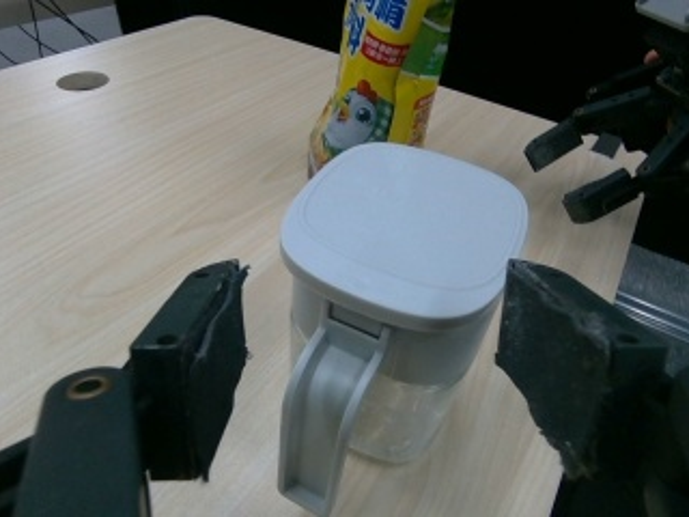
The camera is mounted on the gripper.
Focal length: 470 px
Input: How far is the spot at (649, 449) from the white square lid seen at (405, 227) in cm?
Output: 9.4 cm
Input: Compute the depth of the white square lid seen at (405, 227) in camera coordinates. Report lengths in cm.
Output: 15.1 cm
Input: In this picture, how far from the camera is the spot at (649, 449) in cm?
Output: 6.9 cm
Input: Please verify whether the lens is less than 100 cm from the spot at (97, 67). Yes or no?
Output: yes
Input: How far is the spot at (386, 184) from where the picture was taken in cm?
Output: 16.8 cm
